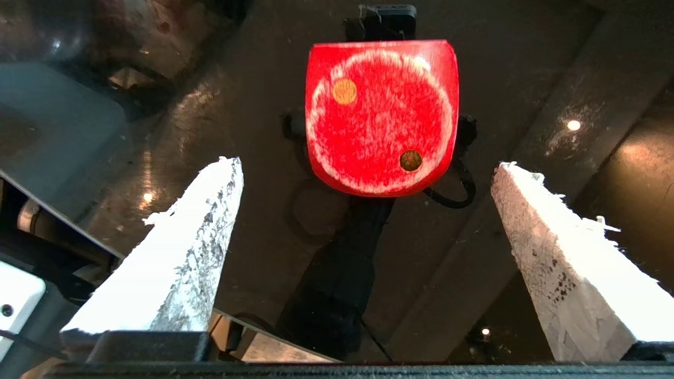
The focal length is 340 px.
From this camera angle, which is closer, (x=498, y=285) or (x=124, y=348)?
(x=124, y=348)

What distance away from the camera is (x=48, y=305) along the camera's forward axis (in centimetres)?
29.1

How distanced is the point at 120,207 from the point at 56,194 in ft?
0.12

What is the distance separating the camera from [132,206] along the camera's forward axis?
197 mm

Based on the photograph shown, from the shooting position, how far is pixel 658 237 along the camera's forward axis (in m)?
0.17

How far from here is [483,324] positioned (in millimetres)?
196

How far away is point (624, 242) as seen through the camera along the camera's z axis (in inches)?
6.81

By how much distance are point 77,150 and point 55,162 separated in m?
0.02

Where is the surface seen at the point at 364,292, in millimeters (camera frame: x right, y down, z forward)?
(16, 60, 199)

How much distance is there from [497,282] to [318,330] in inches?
4.33

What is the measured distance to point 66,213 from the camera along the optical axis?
201 millimetres

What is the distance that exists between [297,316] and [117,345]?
155 millimetres

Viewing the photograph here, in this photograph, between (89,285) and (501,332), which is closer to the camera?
(501,332)

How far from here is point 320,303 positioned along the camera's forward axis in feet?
0.67

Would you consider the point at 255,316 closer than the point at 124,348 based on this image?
No

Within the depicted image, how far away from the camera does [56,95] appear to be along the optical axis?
0.589ft

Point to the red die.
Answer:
(380, 115)

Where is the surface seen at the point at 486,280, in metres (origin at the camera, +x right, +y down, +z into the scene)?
(0.082, 0.049, 0.185)
